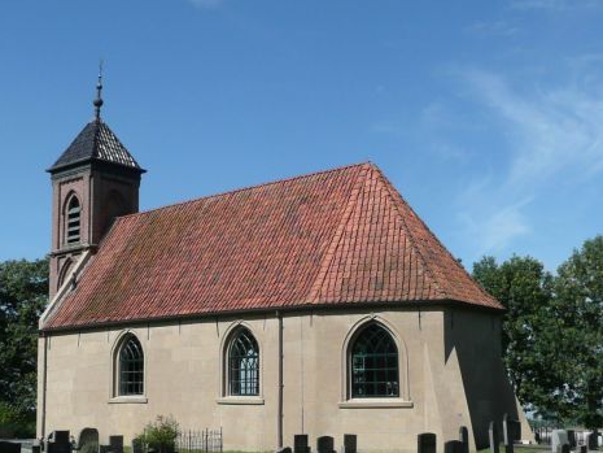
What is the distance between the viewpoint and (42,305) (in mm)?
43644

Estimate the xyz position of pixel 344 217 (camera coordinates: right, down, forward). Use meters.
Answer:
(1.53, -0.31, 27.80)

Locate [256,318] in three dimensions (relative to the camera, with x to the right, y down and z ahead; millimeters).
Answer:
(-1570, 3194, 26687)

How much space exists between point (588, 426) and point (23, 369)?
31.5 meters

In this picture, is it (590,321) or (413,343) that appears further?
(590,321)

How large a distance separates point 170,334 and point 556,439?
14.4 m

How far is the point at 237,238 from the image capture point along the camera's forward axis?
3054 centimetres

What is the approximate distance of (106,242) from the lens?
36.2m

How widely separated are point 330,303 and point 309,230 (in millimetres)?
4328

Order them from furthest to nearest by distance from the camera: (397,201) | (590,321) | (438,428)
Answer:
1. (590,321)
2. (397,201)
3. (438,428)

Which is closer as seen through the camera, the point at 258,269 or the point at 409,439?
the point at 409,439

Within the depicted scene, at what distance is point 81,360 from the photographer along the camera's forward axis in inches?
1275

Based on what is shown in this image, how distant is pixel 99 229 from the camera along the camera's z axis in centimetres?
3678

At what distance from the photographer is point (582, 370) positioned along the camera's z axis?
135ft

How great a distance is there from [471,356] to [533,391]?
19.1 m

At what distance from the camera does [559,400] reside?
42.3 m

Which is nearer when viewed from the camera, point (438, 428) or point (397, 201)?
point (438, 428)

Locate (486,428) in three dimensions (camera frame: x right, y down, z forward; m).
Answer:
(5.98, 6.52, 24.66)

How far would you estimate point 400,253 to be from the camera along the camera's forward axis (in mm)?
25701

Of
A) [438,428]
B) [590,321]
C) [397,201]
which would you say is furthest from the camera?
[590,321]

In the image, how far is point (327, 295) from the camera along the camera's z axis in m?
25.2

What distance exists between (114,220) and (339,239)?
14.6m

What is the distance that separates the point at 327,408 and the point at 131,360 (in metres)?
9.90
